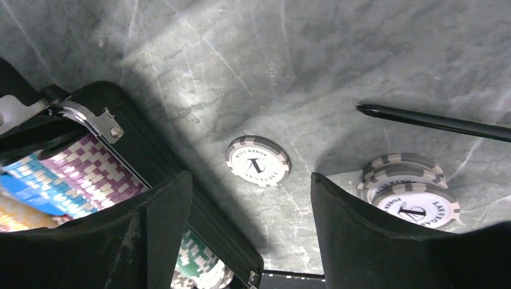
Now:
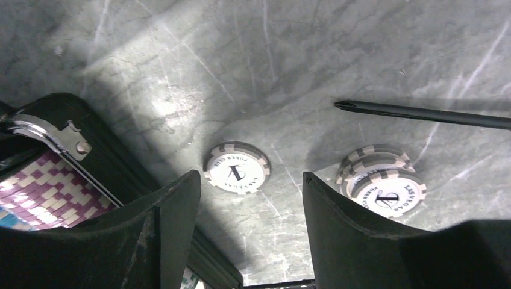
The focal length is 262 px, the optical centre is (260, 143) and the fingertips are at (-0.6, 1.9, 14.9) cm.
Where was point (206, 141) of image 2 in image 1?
[229, 133]
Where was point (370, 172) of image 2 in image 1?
[393, 182]
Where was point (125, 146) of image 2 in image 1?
[157, 131]
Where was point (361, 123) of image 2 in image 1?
[387, 129]
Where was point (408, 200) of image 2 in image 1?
[437, 217]
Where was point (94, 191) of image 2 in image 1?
[127, 170]
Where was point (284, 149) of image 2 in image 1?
[304, 148]
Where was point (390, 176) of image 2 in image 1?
[416, 189]
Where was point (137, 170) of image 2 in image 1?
[166, 154]
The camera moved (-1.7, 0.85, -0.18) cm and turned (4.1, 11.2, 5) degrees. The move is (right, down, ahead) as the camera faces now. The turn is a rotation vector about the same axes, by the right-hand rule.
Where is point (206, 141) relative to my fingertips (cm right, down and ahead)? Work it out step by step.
In image 1: (229, 133)
Lens distortion: small
Without the rotation = (229, 133) rotated by (-4.1, -11.2, -5) degrees = (175, 157)
Shift in x = 175 - 206 = -31 px
Pixels from centre = 175 - 260 = -85 px
Depth = (focal length · move right - pixels from centre · move ahead) / shift = (262 · (-1.7) - (-85) · (-0.18)) / (-31) = (-445.4 - 15.3) / (-31) = -460.7 / (-31) = 14.9 cm
Right of the camera = (x - centre x) · depth / focal length = (206 - 260) · 14.9 / 262 = -3.1 cm
Down from the camera = (y - centre y) · depth / focal length = (141 - 143) · 14.9 / 262 = -0.1 cm
Offset = (right, down, depth) - fingertips = (-3.1, -0.1, 14.9) - (-0.6, 1.9, 14.9) = (-2.5, -2.0, 0.0) cm
Between the fingers? maybe
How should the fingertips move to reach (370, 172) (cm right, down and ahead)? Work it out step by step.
In image 1: (393, 182)
Lens distortion: small
Without the rotation = (393, 182) rotated by (-4.1, -11.2, -5) degrees = (338, 189)
Shift in x = 338 - 370 = -32 px
Pixels from centre = 338 - 260 = 78 px
Depth = (focal length · move right - pixels from centre · move ahead) / shift = (262 · (-1.7) - 78 · (-0.18)) / (-32) = (-445.4 - (-14.04)) / (-32) = -431.36 / (-32) = 13.5 cm
Right of the camera = (x - centre x) · depth / focal length = (370 - 260) · 13.5 / 262 = 5.7 cm
Down from the camera = (y - centre y) · depth / focal length = (172 - 143) · 13.5 / 262 = 1.5 cm
Offset = (right, down, depth) - fingertips = (5.7, 1.5, 13.5) - (-0.6, 1.9, 14.9) = (6.3, -0.4, -1.4) cm
Between the fingers? no
